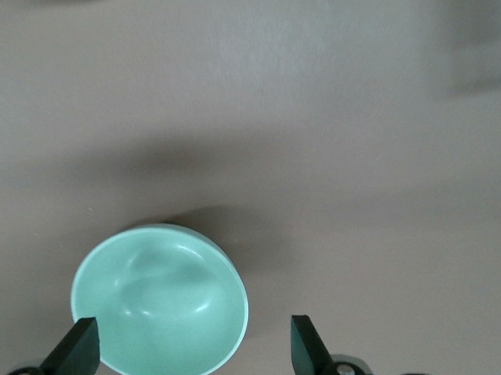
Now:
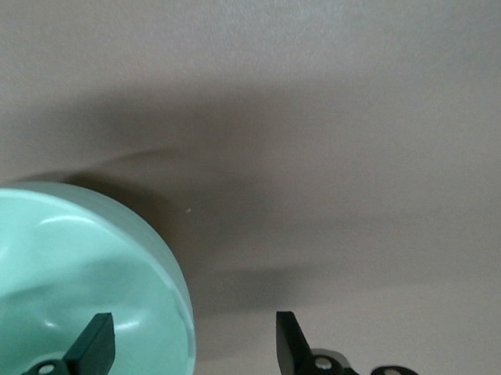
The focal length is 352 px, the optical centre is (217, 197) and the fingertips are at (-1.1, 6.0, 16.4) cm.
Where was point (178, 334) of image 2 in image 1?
[236, 310]
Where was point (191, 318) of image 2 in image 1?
[247, 299]
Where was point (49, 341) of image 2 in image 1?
[145, 322]
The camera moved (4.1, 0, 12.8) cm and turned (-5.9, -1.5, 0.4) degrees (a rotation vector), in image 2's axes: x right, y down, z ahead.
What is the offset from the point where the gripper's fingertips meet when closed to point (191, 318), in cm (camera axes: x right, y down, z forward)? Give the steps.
Same point in image 1: (247, 299)
Lens distortion: small
With the camera's turn undone = (247, 299) rotated by (5.9, 1.5, -0.4) degrees = (256, 261)
Parallax in x = 256 - 191 = 65 px
Pixels from centre = 256 - 217 = 39 px
Depth = (focal length * move right - pixels from centre * move ahead) / parallax = (352 * 4.1 - 39 * 12.8) / 65 = (1443.2 - 499.2) / 65 = 944 / 65 = 14.5 cm
Right of the camera = (x - centre x) * depth / focal length = (191 - 217) * 14.5 / 352 = -1.1 cm
Down from the camera = (y - centre y) * depth / focal length = (318 - 197) * 14.5 / 352 = 5.0 cm
From the fingertips = (right, down, depth) - fingertips = (-1.1, 5.0, 14.5) - (-1.1, 6.0, 16.4) = (0.0, -1.0, -1.9) cm
Between the fingers? maybe
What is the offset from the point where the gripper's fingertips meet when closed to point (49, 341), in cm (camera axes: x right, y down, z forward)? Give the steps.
Same point in image 1: (145, 322)
Lens distortion: small
With the camera's turn undone = (145, 322) rotated by (5.9, 1.5, -0.4) degrees = (157, 282)
Parallax in x = 157 - 49 = 108 px
Pixels from centre = 157 - 217 = -60 px
Depth = (focal length * move right - pixels from centre * move ahead) / parallax = (352 * 4.1 - (-60) * 12.8) / 108 = (1443.2 - (-768)) / 108 = 2211.2 / 108 = 20.5 cm
Right of the camera: about -9.9 cm
Down from the camera: about 8.5 cm
From the fingertips = (right, down, depth) - fingertips = (-9.9, 8.5, 20.5) - (-1.1, 6.0, 16.4) = (-8.8, 2.5, 4.1) cm
Between the fingers? no
